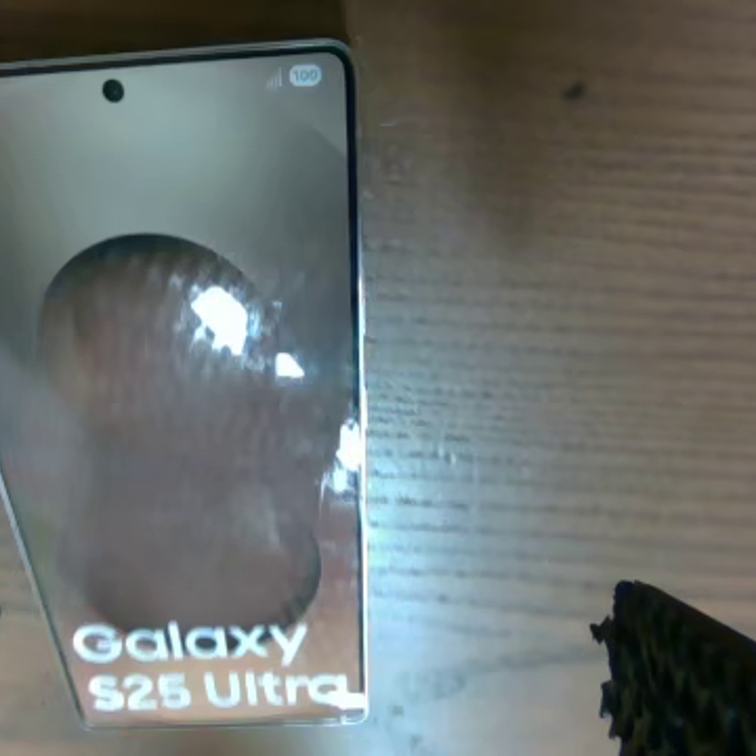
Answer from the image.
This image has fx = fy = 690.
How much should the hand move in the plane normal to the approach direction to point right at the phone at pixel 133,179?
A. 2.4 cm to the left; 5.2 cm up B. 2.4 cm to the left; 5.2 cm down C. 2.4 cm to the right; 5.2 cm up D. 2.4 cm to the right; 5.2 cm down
A.
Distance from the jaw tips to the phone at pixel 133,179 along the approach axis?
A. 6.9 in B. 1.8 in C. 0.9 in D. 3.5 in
B.
